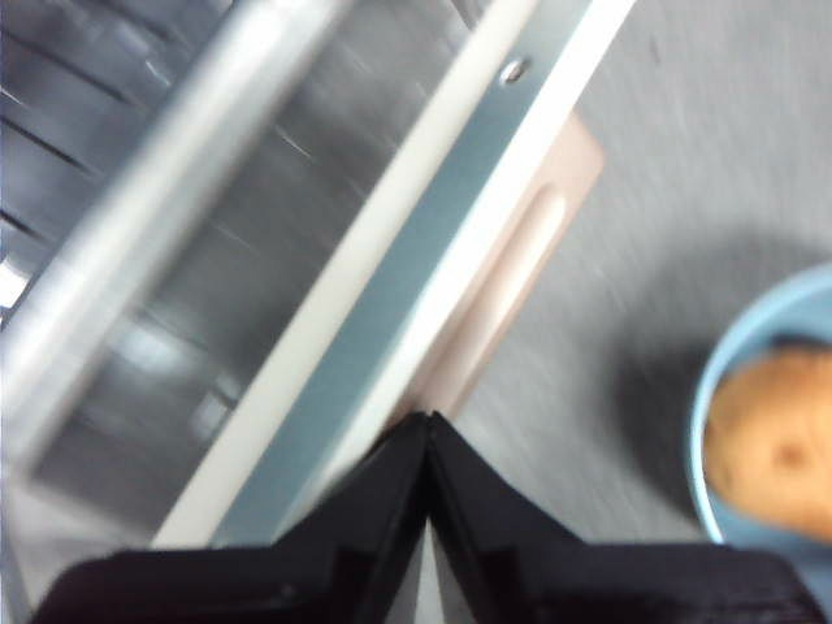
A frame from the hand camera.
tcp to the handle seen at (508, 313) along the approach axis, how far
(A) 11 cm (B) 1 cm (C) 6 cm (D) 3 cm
D
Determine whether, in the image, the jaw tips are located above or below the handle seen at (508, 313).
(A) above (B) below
B
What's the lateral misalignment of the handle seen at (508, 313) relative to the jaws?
2 cm to the right
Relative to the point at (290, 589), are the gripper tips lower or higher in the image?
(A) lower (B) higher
B
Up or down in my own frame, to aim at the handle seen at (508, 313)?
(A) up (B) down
A
